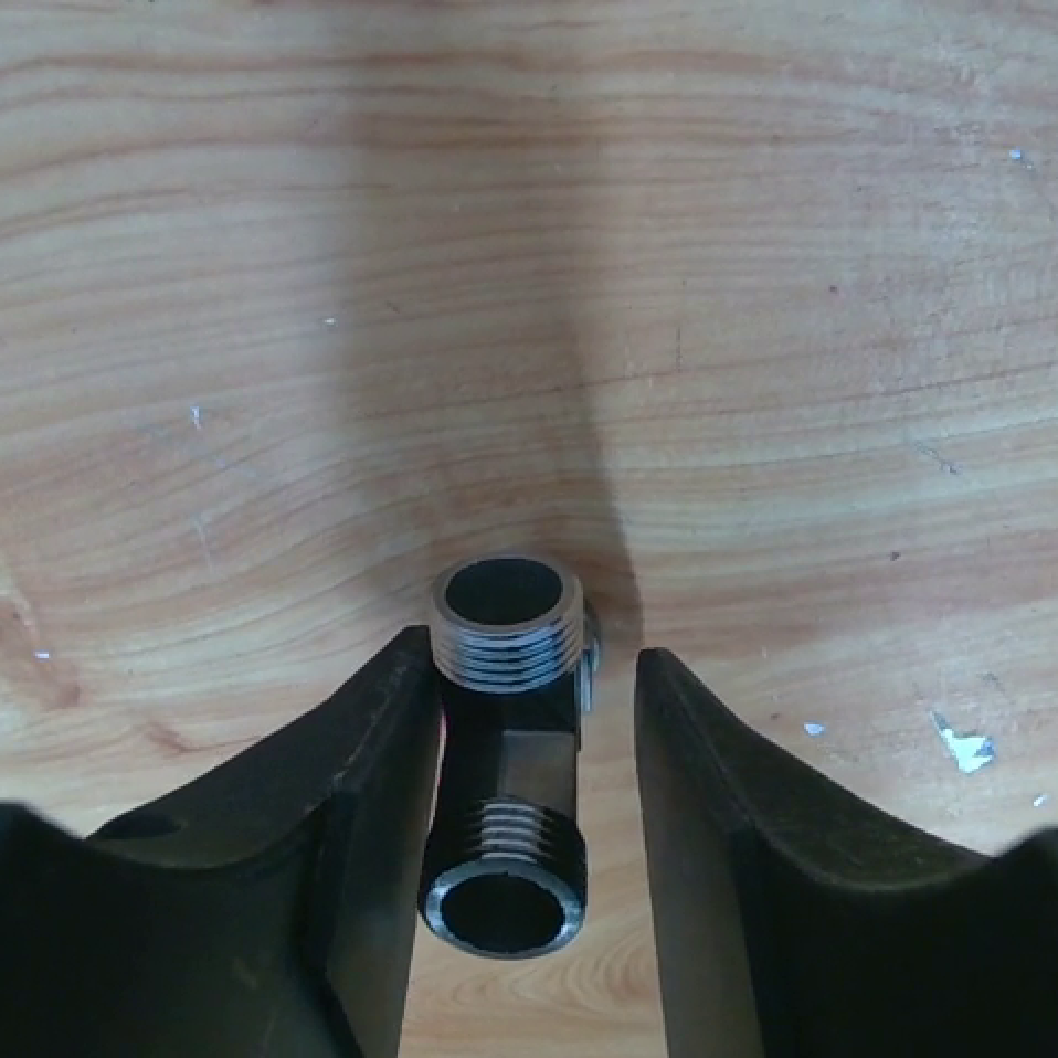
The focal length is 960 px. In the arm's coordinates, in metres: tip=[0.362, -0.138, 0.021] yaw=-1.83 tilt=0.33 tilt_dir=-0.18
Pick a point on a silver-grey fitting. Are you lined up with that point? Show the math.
Silver-grey fitting: pixel (509, 628)
Where the gripper would land: (538, 658)
Offset right in the image ≈ -0.004 m
Offset up in the image ≈ 0.018 m
Image right, in the arm's axes = (cos(yaw), sin(yaw)) = (cos(-1.83), sin(-1.83)) = (-0.256, -0.967)
Image up, in the arm's axes = (-sin(yaw), cos(yaw)) = (0.967, -0.256)
Move = offset right × image right + offset up × image up = -0.004 × (-0.256, -0.967) + 0.018 × (0.967, -0.256) = (0.018, -0.001) m
Target = tip + move = (0.362, -0.138) + (0.018, -0.001) = (0.380, -0.139) m
Distance to move = √(0.018² + (-0.001)²) = 0.018 m
Lined up (within 0.02 m)? 0.018 < 0.02, so yes
